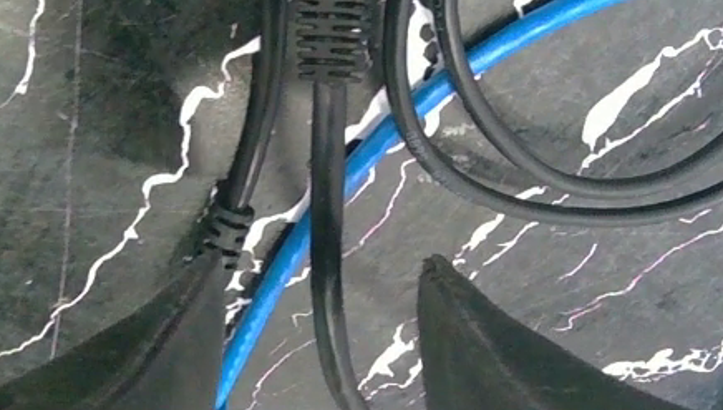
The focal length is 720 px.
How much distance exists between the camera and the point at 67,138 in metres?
0.150

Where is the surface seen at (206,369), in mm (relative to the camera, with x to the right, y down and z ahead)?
(-27, 28, 125)

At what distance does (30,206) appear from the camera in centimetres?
15.8

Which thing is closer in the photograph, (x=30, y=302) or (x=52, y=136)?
(x=52, y=136)

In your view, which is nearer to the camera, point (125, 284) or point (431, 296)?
point (431, 296)

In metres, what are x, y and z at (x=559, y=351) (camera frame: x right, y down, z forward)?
(0.025, 0.018, 0.094)

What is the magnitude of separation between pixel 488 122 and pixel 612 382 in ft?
0.286

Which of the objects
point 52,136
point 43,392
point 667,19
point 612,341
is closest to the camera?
point 43,392

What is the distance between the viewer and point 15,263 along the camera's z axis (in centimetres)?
16.7

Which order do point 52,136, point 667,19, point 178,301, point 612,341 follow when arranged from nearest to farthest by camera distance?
point 178,301
point 52,136
point 667,19
point 612,341

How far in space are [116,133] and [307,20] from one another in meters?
0.053

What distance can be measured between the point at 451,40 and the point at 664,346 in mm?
170

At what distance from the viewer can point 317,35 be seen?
127mm

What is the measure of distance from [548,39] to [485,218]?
0.176 feet

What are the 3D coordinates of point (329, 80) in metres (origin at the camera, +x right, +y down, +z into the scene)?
(-0.006, -0.023, 0.130)

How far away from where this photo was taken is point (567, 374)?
0.283 feet

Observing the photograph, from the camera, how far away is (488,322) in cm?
10.5

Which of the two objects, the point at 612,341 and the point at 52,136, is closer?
the point at 52,136

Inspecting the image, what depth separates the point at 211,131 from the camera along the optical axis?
0.159 metres

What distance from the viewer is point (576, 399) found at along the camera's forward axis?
7.6 centimetres

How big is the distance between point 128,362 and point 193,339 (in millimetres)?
26

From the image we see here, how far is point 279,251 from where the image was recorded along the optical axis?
184mm

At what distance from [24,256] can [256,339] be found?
0.225ft
